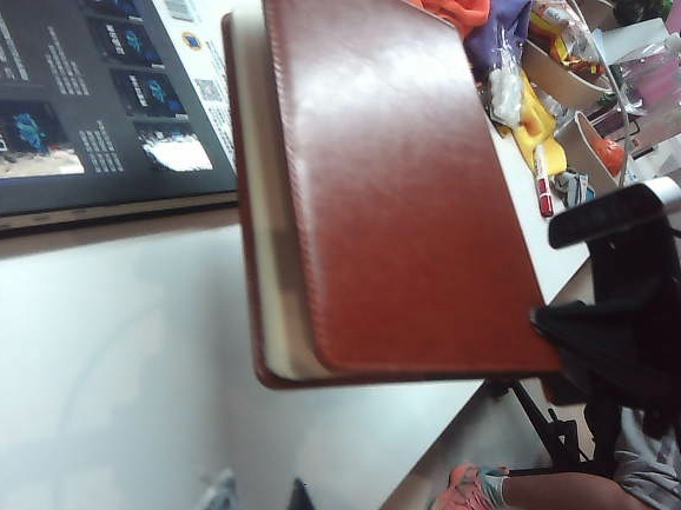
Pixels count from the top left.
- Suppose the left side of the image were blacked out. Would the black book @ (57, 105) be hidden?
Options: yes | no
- yes
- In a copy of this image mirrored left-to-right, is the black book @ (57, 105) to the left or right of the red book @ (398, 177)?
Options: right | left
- right
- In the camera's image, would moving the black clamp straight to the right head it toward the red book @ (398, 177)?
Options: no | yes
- no
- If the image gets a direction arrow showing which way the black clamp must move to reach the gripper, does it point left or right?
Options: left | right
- left
